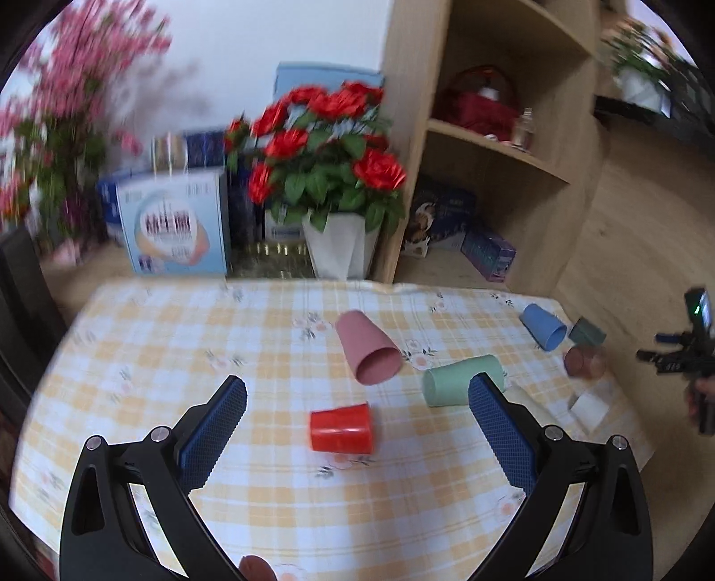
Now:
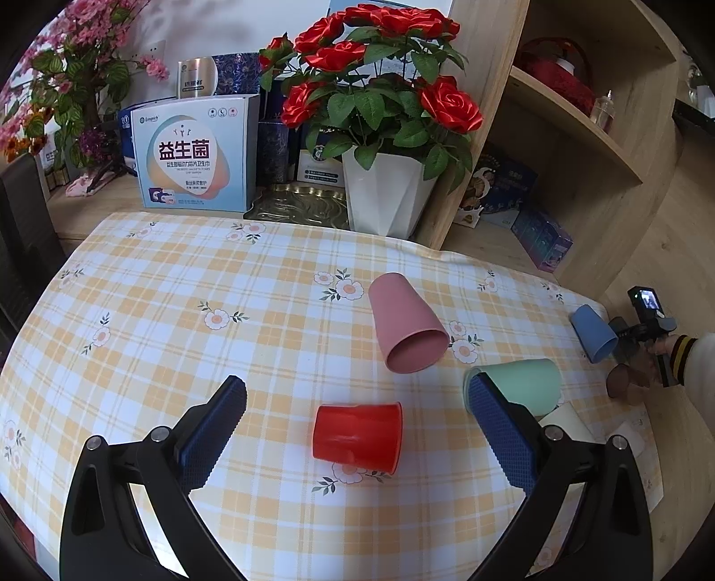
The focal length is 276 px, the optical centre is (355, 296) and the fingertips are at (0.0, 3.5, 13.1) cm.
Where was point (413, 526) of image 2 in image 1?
[400, 496]
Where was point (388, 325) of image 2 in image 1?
[353, 350]
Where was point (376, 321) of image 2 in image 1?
[344, 348]
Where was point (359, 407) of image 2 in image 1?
[339, 408]
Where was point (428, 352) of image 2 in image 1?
[388, 365]
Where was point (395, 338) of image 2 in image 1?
[359, 358]
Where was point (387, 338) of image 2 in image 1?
[354, 359]
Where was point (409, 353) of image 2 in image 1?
[372, 368]
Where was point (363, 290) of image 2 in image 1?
[332, 327]
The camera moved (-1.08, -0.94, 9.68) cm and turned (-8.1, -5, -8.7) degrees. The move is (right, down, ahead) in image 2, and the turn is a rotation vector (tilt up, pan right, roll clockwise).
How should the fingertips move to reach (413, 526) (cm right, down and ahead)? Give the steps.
Match in image 1: (400, 496)
Lens distortion: too large to triangulate
Depth ≈ 17.9 cm
Right of the camera ≈ 5.2 cm
Down from the camera ≈ 20.7 cm
From the fingertips = (right, down, depth) − fingertips = (5.2, 20.7, 17.9) − (0.0, 3.5, 13.1) = (5.2, 17.2, 4.8) cm
Would the fingertips close on that exact spot? no
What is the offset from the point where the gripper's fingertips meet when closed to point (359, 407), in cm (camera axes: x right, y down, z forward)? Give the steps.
Match in image 1: (339, 408)
Lens distortion: small
Corrected for the turn = (339, 408) rotated by (8.1, 5, 8.7) degrees = (350, 363)
Parallax in y = 363 − 407 = -44 px
Pixels from centre = 363 − 296 = 67 px
Depth = (focal length × move down − pixels from centre × move ahead) / parallax = (276 × (-0.94) − 67 × 9.68) / (-44) = (-259.44 − 648.56) / (-44) = -908 / (-44) = 20.6 cm
Right of the camera ≈ 0.3 cm
Down from the camera ≈ 8.8 cm
From the fingertips = (right, down, depth) − fingertips = (0.3, 8.8, 20.6) − (0.0, 3.5, 13.1) = (0.3, 5.3, 7.5) cm
Would the fingertips close on that exact spot? no
